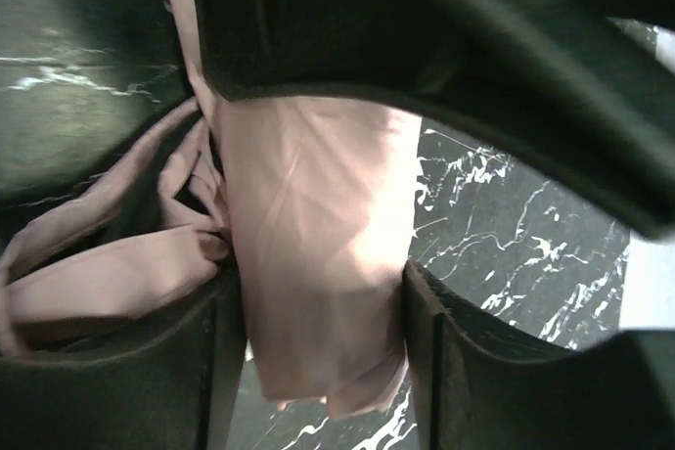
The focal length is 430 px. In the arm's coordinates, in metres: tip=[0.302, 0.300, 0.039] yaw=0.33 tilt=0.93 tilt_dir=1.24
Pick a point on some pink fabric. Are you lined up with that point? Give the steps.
Pink fabric: pixel (308, 202)
Going straight down, the gripper lands at: (325, 269)
Offset right in the image ~ -0.021 m
Offset up in the image ~ 0.028 m
Image right, in the arm's axes = (cos(yaw), sin(yaw)) = (cos(0.33), sin(0.33)) = (0.946, 0.324)
Image up, in the arm's axes = (-sin(yaw), cos(yaw)) = (-0.324, 0.946)
Move = offset right * image right + offset up * image up = -0.021 * (0.946, 0.324) + 0.028 * (-0.324, 0.946) = (-0.029, 0.020) m
Target = tip + move = (0.302, 0.300) + (-0.029, 0.020) = (0.273, 0.320) m
Length of the move = sqrt((-0.029)**2 + 0.020**2) = 0.035 m
Lined up (within 0.02 m)? 0.035 >= 0.02, so no
